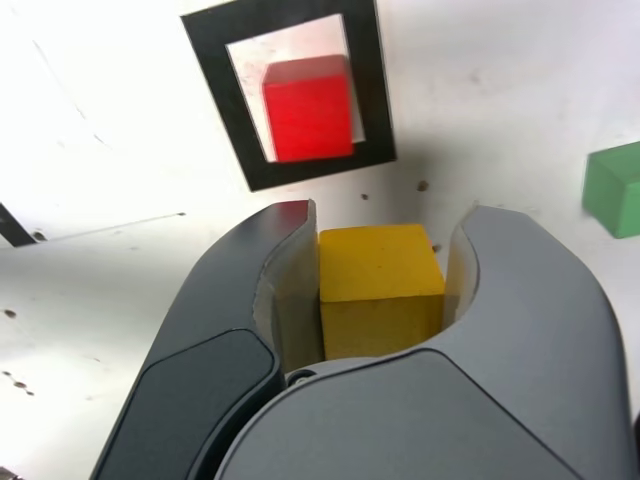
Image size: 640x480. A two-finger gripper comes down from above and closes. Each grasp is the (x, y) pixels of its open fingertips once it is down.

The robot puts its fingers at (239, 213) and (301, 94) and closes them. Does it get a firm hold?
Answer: No

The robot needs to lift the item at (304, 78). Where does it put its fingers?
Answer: [[254, 109], [368, 93]]

